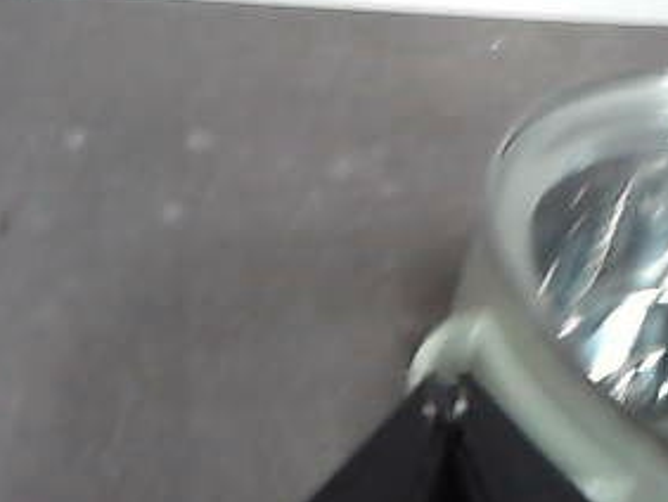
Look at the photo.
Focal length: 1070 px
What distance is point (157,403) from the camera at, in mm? Its depth is about 438 millimetres.
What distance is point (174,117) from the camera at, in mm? Its depth is about 620 millimetres.
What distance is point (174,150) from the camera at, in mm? Its depth is about 592 millimetres.
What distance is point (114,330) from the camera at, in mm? Its depth is about 471 millimetres.
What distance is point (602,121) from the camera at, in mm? Its depth is about 386 millimetres.
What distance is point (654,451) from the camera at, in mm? Its depth is about 257 millimetres.
